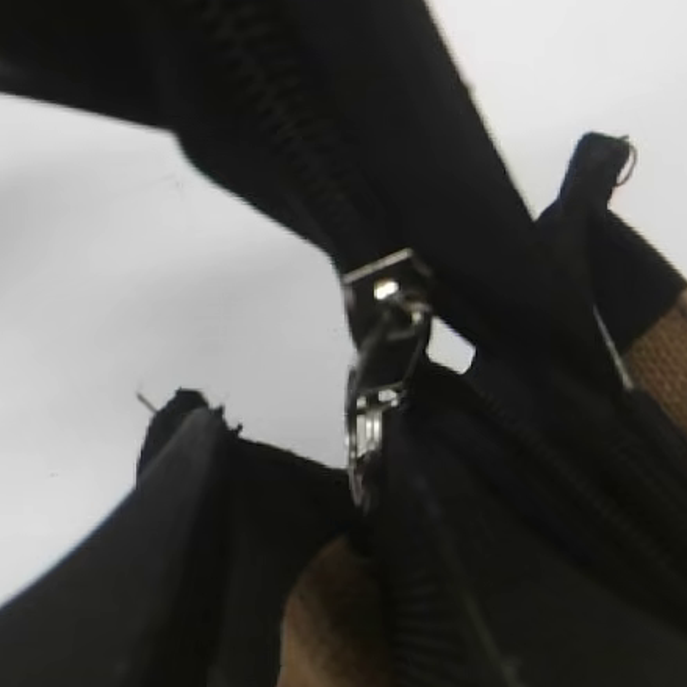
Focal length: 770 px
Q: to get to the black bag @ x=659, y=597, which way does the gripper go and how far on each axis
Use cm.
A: Right by 5.0 cm, then down by 0.9 cm, then back by 1.8 cm.
